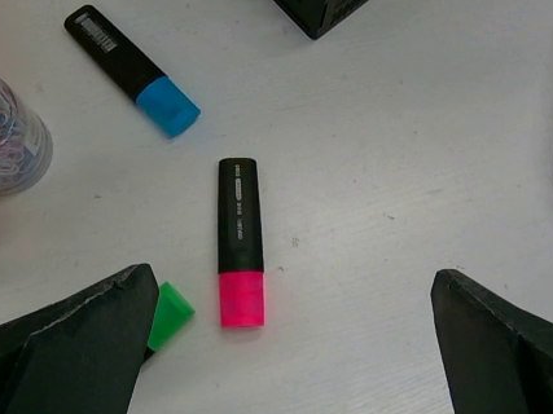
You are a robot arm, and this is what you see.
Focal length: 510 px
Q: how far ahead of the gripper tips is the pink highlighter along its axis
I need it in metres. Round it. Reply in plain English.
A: Roughly 0.11 m.
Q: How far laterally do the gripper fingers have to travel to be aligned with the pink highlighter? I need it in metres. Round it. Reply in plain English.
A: For the pink highlighter: 0.04 m left.
